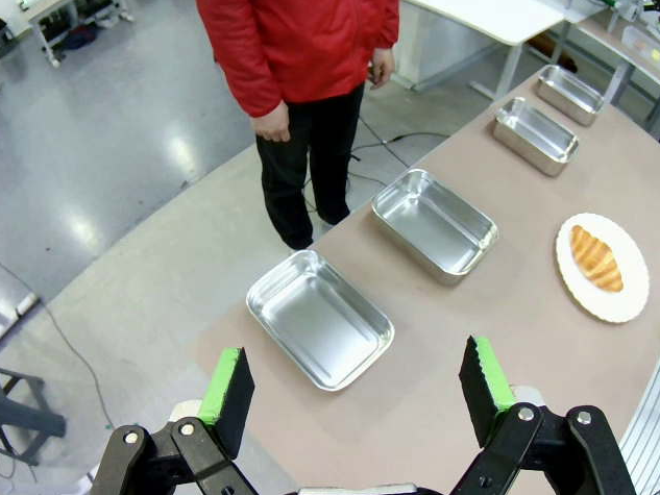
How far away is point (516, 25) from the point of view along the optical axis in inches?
41.39

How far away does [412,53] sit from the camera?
1.961 meters

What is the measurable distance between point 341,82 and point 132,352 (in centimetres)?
131.7

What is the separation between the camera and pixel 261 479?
1.116m

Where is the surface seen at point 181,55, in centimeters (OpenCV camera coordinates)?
(-114.8, -149.5, 253.3)

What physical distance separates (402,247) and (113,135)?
2245mm

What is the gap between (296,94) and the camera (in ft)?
2.701

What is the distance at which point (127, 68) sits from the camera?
8.239 ft

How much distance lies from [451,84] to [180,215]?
1.817 metres

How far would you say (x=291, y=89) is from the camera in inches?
31.88

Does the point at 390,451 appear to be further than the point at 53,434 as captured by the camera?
No

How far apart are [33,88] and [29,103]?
301 millimetres

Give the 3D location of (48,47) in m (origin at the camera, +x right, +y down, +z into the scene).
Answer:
(-2.876, -2.065, 2.702)

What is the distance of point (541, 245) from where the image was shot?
0.597 metres

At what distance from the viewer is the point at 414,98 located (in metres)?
2.131

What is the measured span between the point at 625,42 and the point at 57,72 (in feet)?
13.949

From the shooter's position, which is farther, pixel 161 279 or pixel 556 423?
pixel 161 279

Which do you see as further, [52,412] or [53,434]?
[52,412]

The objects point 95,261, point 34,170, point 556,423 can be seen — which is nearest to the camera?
point 556,423

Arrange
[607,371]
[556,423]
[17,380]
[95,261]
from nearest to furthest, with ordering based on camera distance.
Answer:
[556,423] → [607,371] → [17,380] → [95,261]

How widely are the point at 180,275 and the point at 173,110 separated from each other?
120.1 cm

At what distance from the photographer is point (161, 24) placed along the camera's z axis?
2.909 m

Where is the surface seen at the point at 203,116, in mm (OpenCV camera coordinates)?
(-763, -798, 2119)
